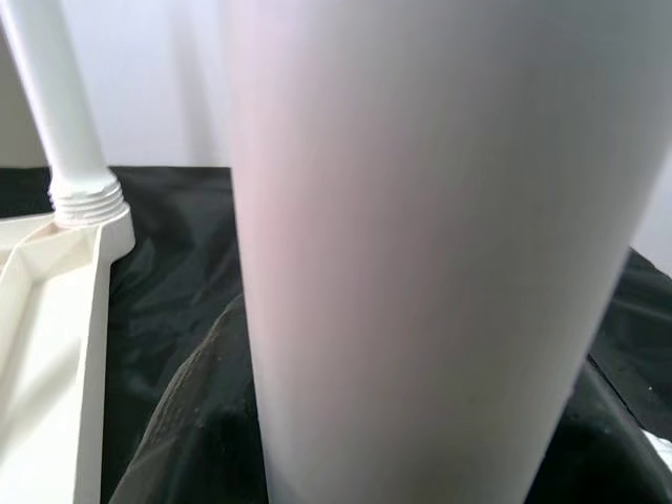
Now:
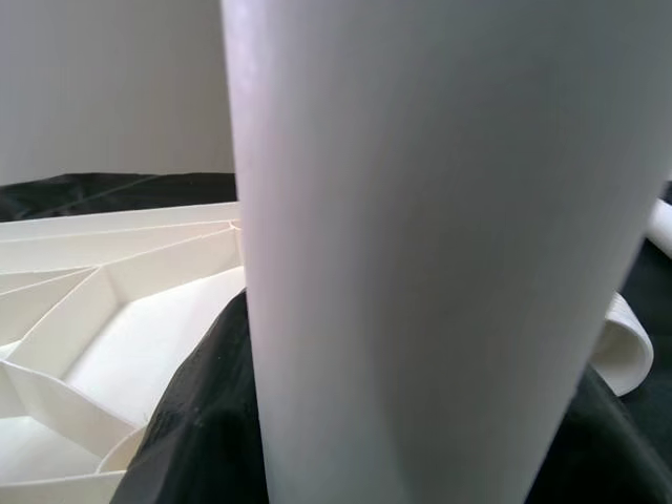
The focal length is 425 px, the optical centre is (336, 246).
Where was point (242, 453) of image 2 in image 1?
on the gripper
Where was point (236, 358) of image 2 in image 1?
on the gripper
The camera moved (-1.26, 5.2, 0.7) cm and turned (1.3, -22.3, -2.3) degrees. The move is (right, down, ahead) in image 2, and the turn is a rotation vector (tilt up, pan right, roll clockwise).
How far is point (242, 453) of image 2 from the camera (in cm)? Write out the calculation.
In image 1: it moves with the camera, so can't triangulate
Estimated depth ≈ 5.8 cm
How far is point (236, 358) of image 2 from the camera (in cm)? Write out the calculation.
In image 1: it moves with the camera, so can't triangulate
Estimated depth ≈ 6.2 cm
